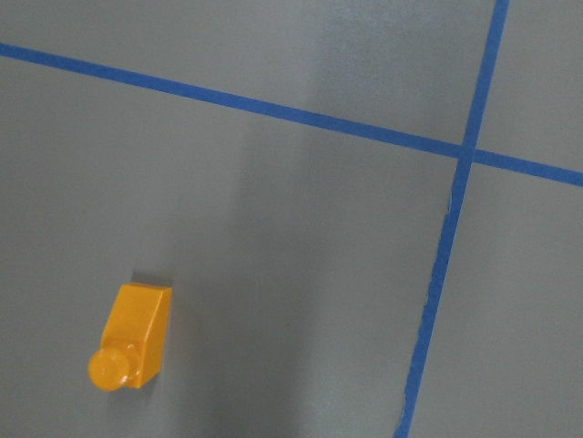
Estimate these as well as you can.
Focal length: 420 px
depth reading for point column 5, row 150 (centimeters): 32.8
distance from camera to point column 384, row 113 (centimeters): 31.6
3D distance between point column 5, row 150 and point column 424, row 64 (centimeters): 32.9
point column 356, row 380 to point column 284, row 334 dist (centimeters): 6.2
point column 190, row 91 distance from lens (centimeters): 32.3
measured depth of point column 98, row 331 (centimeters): 31.9
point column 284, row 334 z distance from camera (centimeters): 31.2
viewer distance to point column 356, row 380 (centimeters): 30.9
